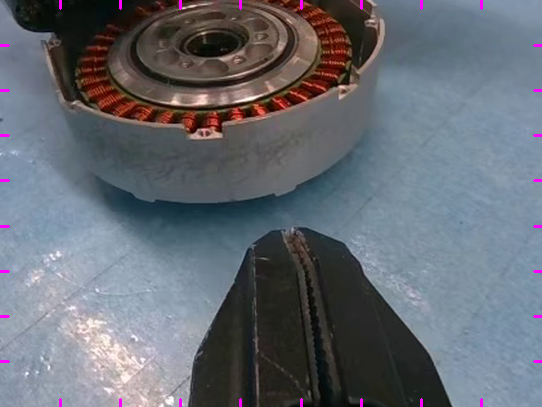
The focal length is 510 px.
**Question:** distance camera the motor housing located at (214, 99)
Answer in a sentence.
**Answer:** Measured from the camera, the motor housing located at (214, 99) is 13.2cm away.

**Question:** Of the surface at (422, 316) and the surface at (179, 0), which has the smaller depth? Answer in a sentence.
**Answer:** Of the surface at (422, 316) and the surface at (179, 0), nearest the camera position is the surface at (422, 316).

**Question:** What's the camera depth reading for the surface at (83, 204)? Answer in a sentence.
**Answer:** The surface at (83, 204) has a depth from the camera of 14.8cm.

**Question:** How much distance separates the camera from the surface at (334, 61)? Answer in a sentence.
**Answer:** Relative to the camera, the surface at (334, 61) sits at a depth of 14.5cm.

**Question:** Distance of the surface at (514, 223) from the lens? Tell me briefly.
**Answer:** From the lens, the surface at (514, 223) is about 14.0cm away.

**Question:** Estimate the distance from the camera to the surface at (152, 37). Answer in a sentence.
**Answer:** Along the camera's viewing axis, the surface at (152, 37) is 15.3cm out.

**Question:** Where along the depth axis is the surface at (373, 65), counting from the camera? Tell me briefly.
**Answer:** The depth at the surface at (373, 65) is 13.3cm.

